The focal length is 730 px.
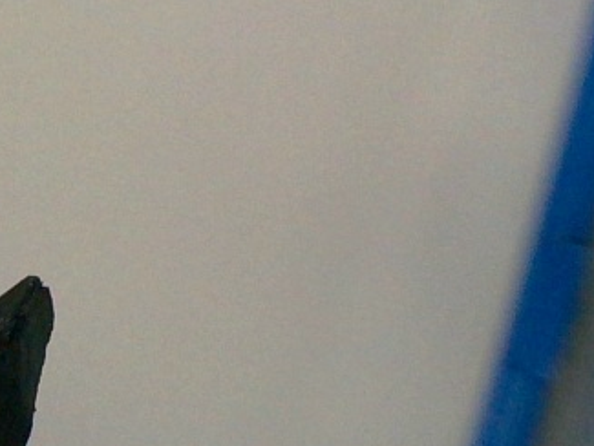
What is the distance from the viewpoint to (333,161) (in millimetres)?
377

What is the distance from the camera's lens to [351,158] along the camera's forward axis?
0.378m

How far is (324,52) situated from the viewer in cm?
36.8

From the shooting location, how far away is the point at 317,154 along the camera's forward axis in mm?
376

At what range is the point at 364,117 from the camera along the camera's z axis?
37.5 centimetres

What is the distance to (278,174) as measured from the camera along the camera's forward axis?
1.232ft
